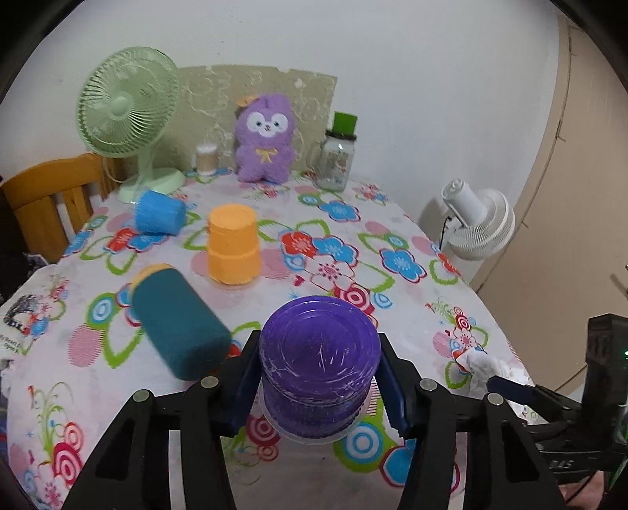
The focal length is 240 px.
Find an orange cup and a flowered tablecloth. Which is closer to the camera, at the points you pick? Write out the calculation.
Orange cup: pixel (234, 245), depth ≈ 24.1 cm
Flowered tablecloth: pixel (393, 283), depth ≈ 33.2 cm
Depths: 24.1 < 33.2
Closer: orange cup
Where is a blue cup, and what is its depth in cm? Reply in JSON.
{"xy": [159, 214], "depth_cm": 29.5}
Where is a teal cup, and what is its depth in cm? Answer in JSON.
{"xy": [177, 318], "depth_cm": 17.2}
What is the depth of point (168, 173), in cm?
46.1
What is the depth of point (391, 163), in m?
0.687
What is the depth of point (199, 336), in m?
0.167
